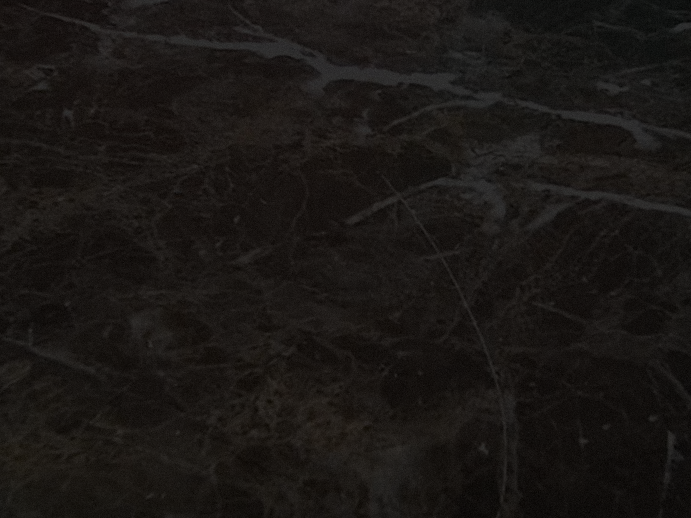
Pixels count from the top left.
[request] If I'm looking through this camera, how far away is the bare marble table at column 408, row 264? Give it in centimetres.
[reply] 20.8
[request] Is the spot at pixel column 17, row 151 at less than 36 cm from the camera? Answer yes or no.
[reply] Yes.
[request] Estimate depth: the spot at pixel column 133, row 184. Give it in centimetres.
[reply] 23.5
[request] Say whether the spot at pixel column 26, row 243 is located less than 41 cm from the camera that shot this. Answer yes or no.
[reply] Yes.
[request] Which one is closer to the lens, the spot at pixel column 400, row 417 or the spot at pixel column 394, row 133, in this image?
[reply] spot at pixel column 400, row 417
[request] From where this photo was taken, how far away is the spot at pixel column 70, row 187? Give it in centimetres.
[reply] 23.5
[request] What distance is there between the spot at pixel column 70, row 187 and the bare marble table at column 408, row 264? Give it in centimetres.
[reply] 11.8
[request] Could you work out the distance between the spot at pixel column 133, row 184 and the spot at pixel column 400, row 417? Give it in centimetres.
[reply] 12.2
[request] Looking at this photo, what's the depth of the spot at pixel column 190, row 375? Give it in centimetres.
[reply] 18.9
